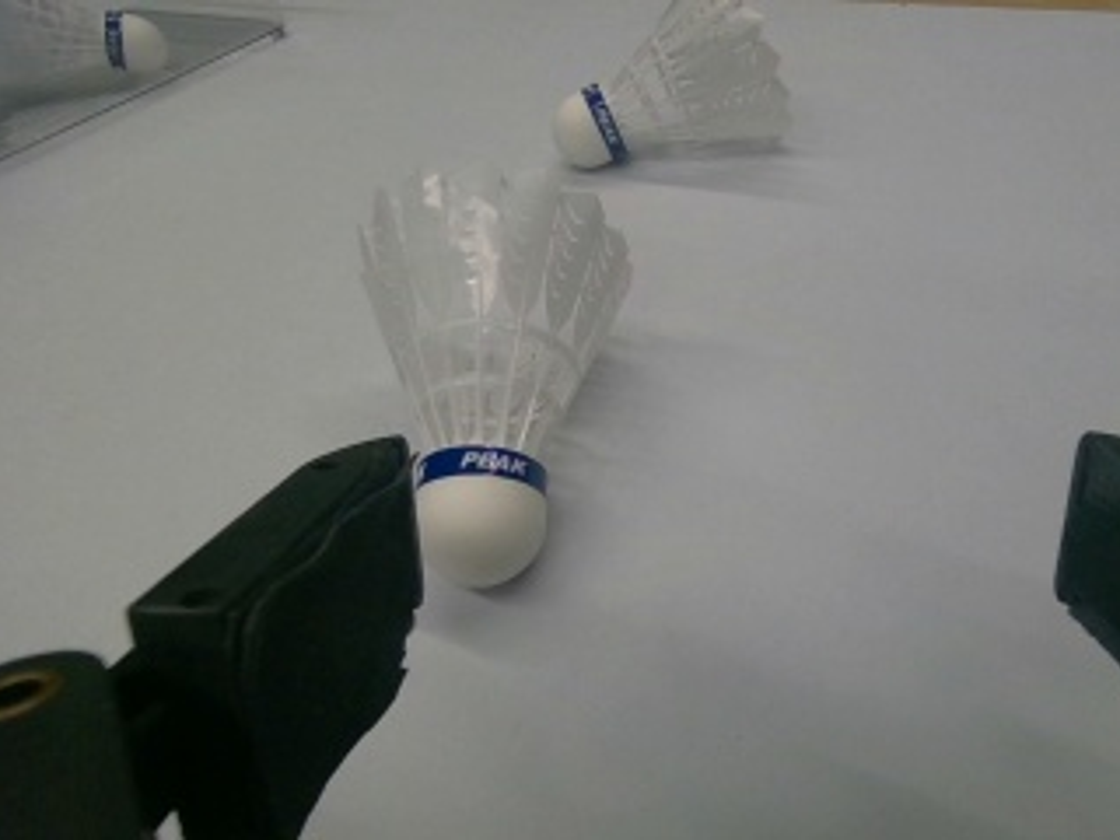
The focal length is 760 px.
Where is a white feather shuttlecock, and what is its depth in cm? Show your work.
Location: (698, 96)
Opposite edges: (583, 91), (774, 64)
Apparent size = √((774 - 583)² + (91 - 64)²) = 193 px
True size ≈ 6.5 cm
Distance = focal length · true size / apparent size = 760 · 6.5 / 193 = 25.6 cm
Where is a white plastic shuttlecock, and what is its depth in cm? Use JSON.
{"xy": [491, 253], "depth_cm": 15.2}
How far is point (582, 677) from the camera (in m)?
0.139
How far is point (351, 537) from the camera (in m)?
0.072
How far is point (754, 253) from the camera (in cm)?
23.3
